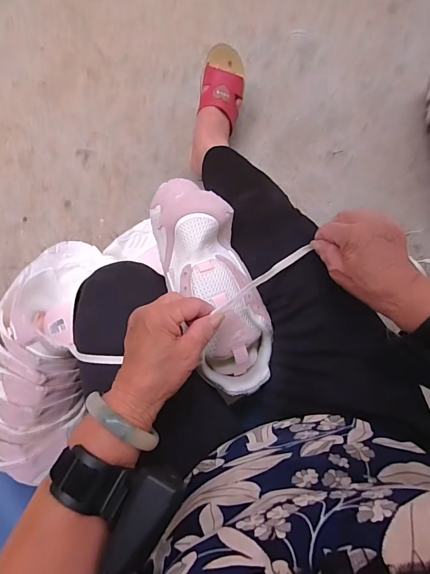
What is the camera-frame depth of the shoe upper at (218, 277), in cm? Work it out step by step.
Opposite edges: (175, 178), (248, 395)
Physical span across the line of sight ~ 26.3 cm
Span in pixels = sqrt((248 - 175)**2 + (395 - 178)**2) = 229 px
Focal length ~ 380 px
Depth = focal length * physical span / span in pixels = 380 * 26.3 / 229 = 43.6 cm
